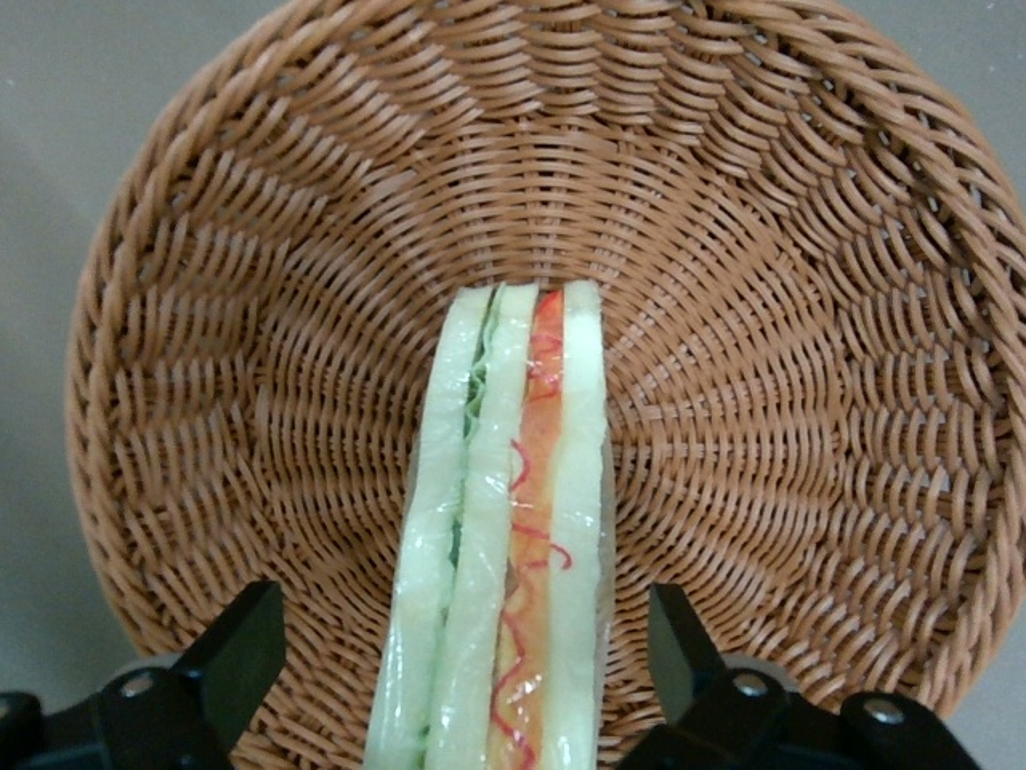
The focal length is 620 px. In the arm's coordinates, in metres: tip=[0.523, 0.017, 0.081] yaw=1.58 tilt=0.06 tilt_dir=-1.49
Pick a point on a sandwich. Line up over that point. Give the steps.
Sandwich: at (505, 530)
Spot straight below the gripper: (471, 592)
Offset right in the picture ≈ 0.009 m
Offset up in the picture ≈ 0.020 m
Picture right, in the arm's axes = (cos(yaw), sin(yaw)) = (cos(1.58), sin(1.58)) = (-0.009, 1.000)
Picture up, in the arm's axes = (-sin(yaw), cos(yaw)) = (-1.000, -0.009)
Move = offset right · picture right + offset up · picture up = 0.009 · (-0.009, 1.000) + 0.020 · (-1.000, -0.009) = (-0.020, 0.009) m
New position = tip + move = (0.523, 0.017) + (-0.020, 0.009) = (0.503, 0.026) m
Distance to move = √((-0.020)² + 0.009²) = 0.022 m
Lined up to begin with (within 0.02 m)? 0.022 ≥ 0.02, so no
